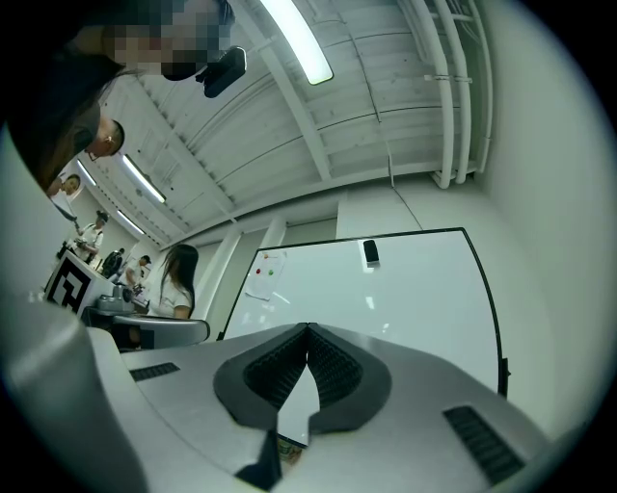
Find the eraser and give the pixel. (371,253)
